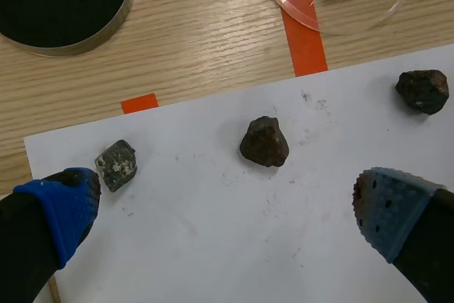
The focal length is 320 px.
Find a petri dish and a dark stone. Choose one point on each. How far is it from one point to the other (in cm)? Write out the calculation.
Petri dish: at (352, 12), depth ~ 18.5 cm
Dark stone: at (423, 89), depth ~ 17.0 cm
Gap across the image ~ 6.0 cm
Depth gap = 18.5 - 17.0 = 1.5 cm
Straight-line distance = sqrt(gap across the image**2 + depth gap**2) = sqrt(6.0**2 + 1.5**2) = 6.2 cm
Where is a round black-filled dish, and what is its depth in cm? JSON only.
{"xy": [37, 16], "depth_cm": 17.0}
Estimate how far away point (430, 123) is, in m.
0.187
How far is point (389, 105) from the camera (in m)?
0.186
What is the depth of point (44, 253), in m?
0.085
